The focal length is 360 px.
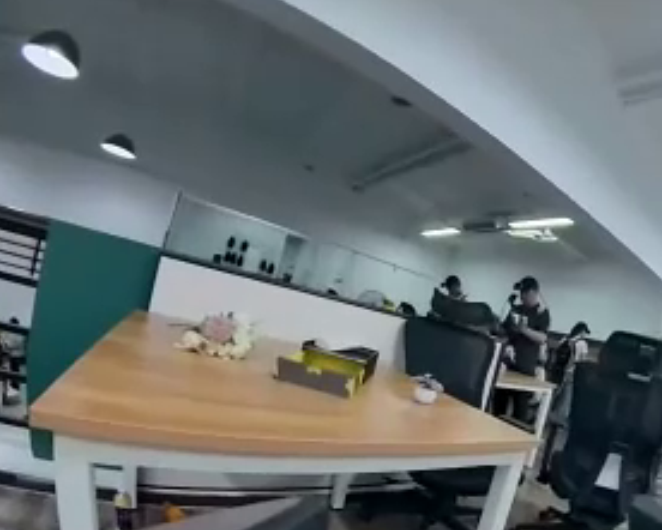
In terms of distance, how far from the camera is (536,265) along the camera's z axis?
5.297m

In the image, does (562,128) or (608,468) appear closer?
(608,468)

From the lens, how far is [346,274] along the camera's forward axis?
619.3cm

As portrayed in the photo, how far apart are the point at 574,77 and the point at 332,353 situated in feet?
8.971

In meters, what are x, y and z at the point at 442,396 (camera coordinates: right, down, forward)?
(0.331, 0.415, 1.055)

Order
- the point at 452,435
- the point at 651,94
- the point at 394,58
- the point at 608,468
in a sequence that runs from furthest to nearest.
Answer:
1. the point at 651,94
2. the point at 394,58
3. the point at 608,468
4. the point at 452,435

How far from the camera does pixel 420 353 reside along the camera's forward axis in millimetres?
1652

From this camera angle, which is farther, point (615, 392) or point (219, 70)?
point (219, 70)

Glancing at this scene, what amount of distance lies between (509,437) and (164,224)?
595.5 centimetres

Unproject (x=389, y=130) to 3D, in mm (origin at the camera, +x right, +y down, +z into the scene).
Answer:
(665, -1723, 4632)

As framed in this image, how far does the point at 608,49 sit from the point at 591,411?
2.923m

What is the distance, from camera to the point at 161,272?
140.0 cm

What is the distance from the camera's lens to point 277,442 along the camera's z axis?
1.731 ft

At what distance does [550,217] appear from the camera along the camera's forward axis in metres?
4.512

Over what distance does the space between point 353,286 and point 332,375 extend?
5291mm

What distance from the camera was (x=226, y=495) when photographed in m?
1.438

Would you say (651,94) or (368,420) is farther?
(651,94)

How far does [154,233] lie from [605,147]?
590.1 centimetres

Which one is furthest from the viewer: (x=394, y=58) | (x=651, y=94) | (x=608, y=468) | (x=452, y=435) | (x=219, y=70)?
(x=219, y=70)

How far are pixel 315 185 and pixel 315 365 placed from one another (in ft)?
17.578

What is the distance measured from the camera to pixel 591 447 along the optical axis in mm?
1106

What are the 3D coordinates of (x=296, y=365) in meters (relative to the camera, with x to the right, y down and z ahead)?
(-0.089, 0.234, 0.876)

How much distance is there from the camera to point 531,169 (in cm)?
210.0
